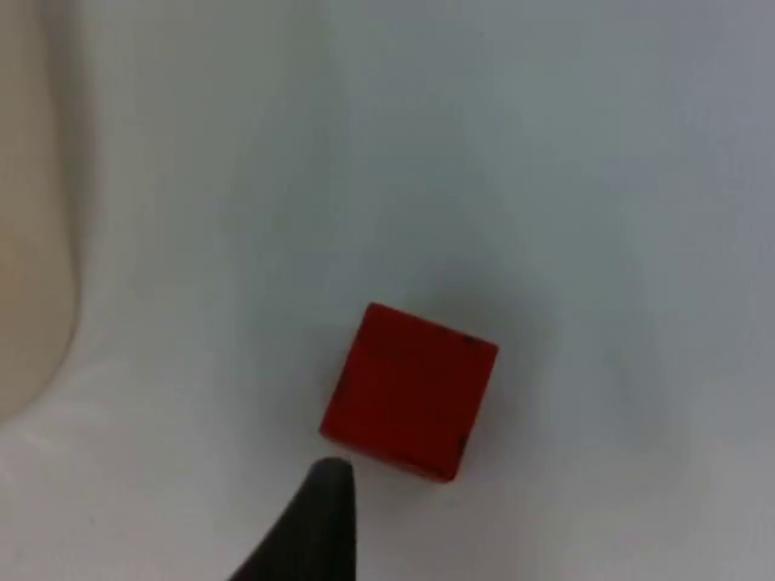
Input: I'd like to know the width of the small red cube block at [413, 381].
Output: Looks like 1.9 in.
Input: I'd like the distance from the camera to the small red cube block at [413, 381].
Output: Looks like 10.0 in.
